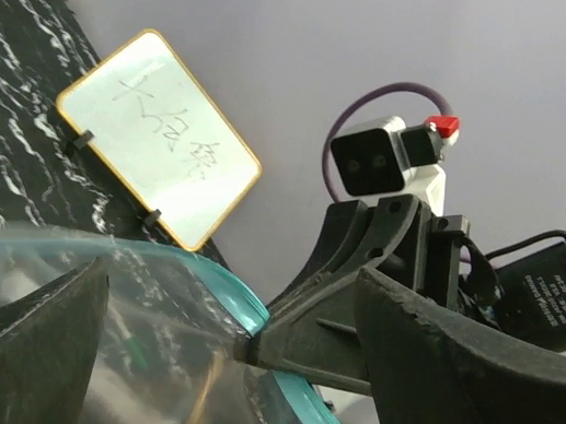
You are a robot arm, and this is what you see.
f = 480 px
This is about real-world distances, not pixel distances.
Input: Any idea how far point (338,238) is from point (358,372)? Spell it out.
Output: Seven centimetres
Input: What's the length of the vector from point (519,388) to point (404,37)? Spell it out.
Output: Seventy-five centimetres
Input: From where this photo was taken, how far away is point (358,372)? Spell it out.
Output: Twenty-one centimetres
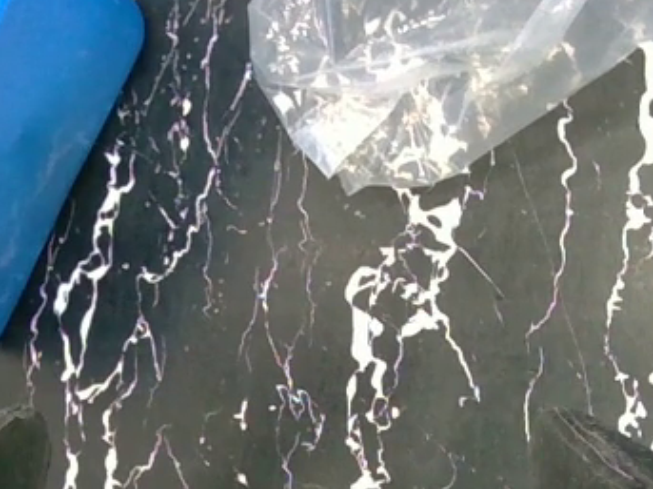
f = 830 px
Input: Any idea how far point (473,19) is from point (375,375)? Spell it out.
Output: Eighteen centimetres
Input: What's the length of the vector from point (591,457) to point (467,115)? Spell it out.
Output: Thirty centimetres
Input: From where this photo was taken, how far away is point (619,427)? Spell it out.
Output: Thirty-four centimetres
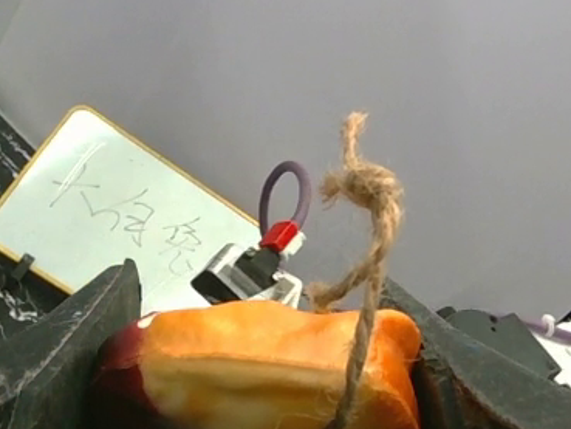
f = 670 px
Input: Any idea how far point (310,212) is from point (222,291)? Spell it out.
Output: Fifty-one centimetres
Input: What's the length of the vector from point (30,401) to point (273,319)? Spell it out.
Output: Four centimetres
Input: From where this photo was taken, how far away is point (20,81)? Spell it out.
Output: One hundred centimetres
